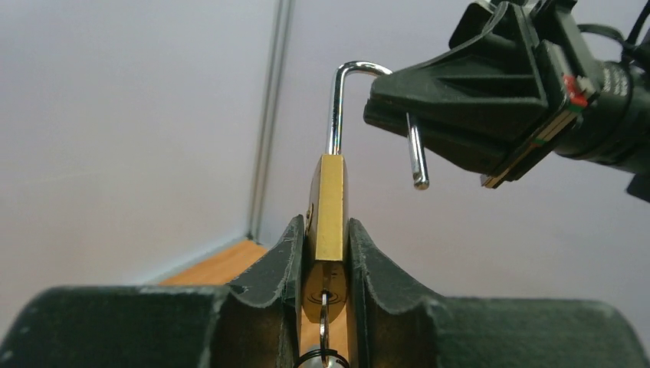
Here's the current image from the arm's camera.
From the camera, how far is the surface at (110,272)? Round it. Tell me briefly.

58 cm.

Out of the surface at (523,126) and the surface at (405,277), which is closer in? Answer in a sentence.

Pretty sure it's the surface at (405,277).

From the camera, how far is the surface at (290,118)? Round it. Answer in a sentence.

That's 80 cm.

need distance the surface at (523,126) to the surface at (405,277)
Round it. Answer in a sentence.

It comes to 11 cm.

